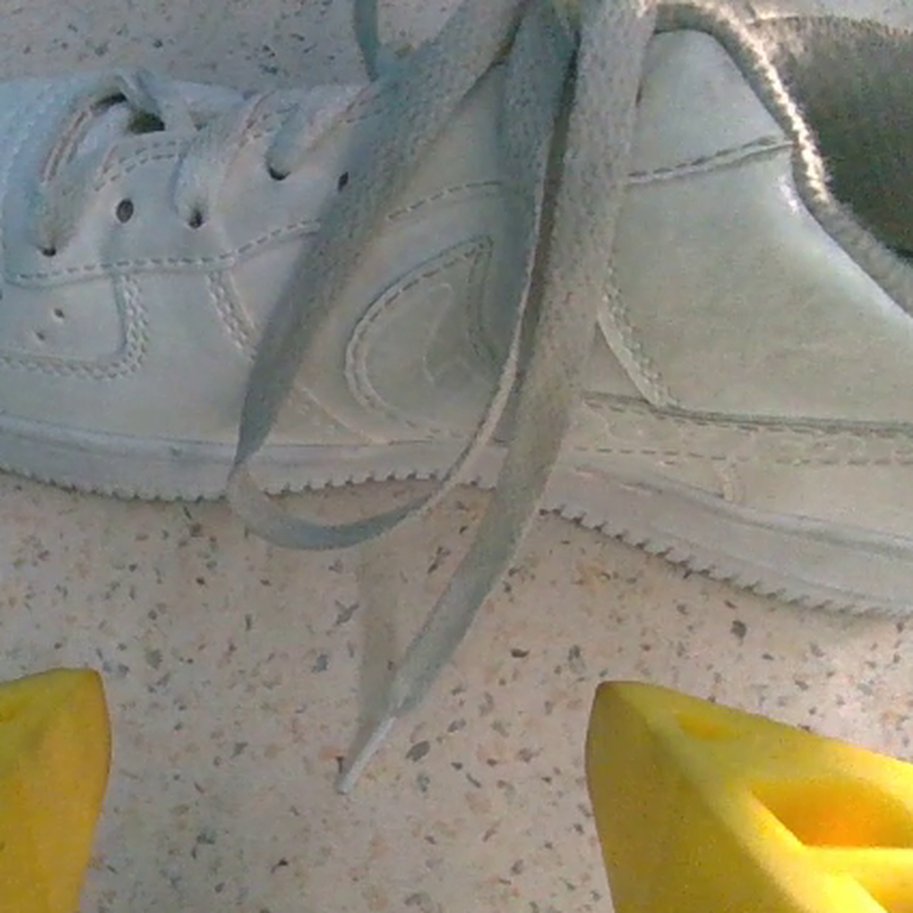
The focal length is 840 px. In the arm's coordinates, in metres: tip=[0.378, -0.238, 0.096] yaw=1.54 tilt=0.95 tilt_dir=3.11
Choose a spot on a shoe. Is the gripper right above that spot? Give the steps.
Shoe: pixel (649, 261)
Spot straight below the gripper: (353, 782)
Error right in the image ≈ 0.039 m
Error up in the image ≈ 0.055 m
Image right, in the arm's axes = (cos(yaw), sin(yaw)) = (cos(1.54), sin(1.54)) = (0.031, 1.000)
Image up, in the arm's axes = (-sin(yaw), cos(yaw)) = (-1.000, 0.031)
Move = error right · image right + error up · image up = 0.039 · (0.031, 1.000) + 0.055 · (-1.000, 0.031) = (-0.054, 0.041) m
New position = tip + move = (0.378, -0.238) + (-0.054, 0.041) = (0.324, -0.197) m
Length of the move = √((-0.054)² + 0.041²) = 0.068 m
Lined up (within 0.02 m)? 0.068 ≥ 0.02, so no
